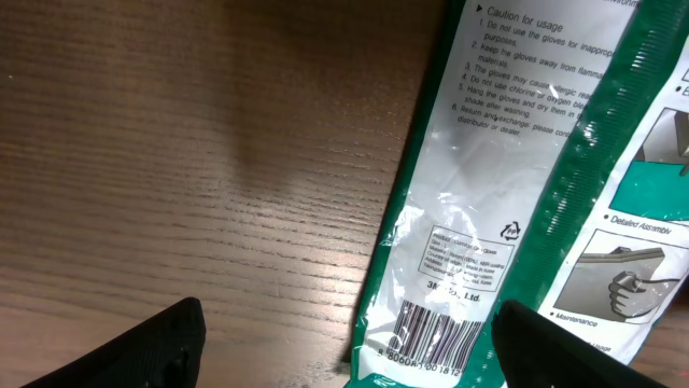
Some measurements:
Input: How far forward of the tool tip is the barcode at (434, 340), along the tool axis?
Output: 3.8 cm
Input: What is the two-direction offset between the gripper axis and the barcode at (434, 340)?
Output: 3.9 cm right / 5.2 cm down
